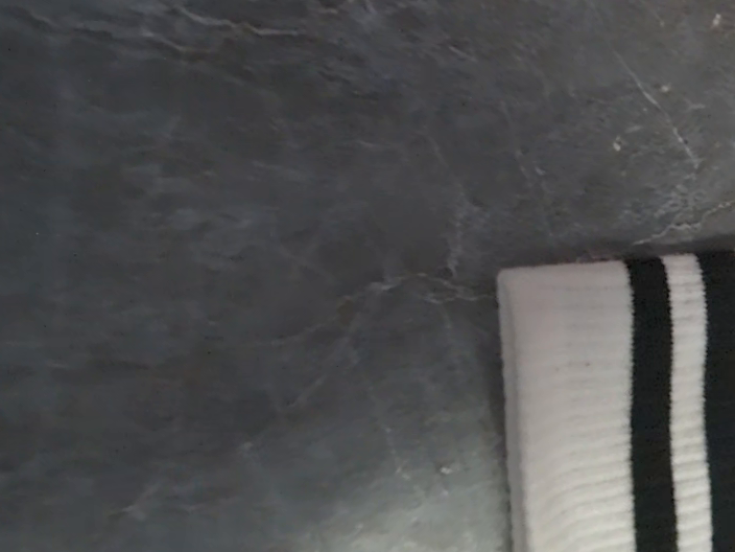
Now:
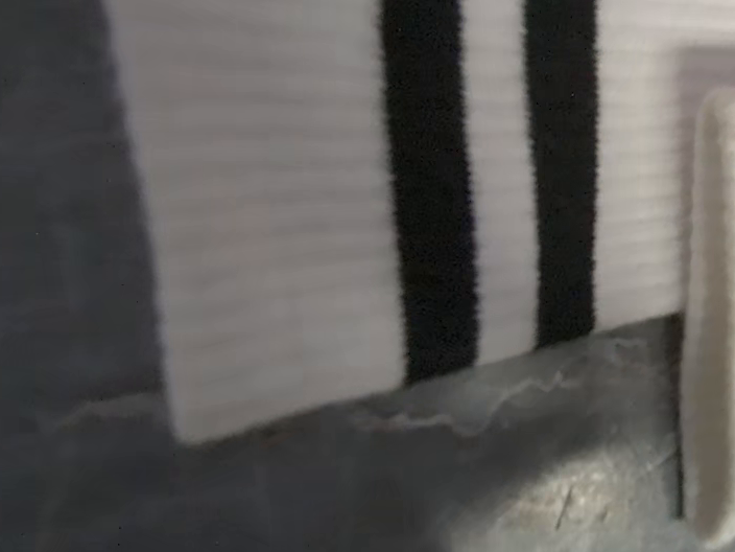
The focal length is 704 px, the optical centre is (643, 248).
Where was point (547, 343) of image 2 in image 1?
out of view
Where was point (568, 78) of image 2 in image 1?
[726, 418]
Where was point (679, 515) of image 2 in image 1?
out of view
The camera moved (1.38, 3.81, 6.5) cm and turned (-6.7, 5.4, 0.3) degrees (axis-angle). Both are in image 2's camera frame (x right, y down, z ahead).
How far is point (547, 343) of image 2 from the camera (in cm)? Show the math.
Same point in image 1: out of view, so can't triangulate
Estimated depth ~ 10.2 cm
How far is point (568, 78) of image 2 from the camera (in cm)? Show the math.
Same point in image 1: (726, 418)
Lens distortion: small, but non-square pixels can throw off triangulation
Estimated depth ~ 9.5 cm
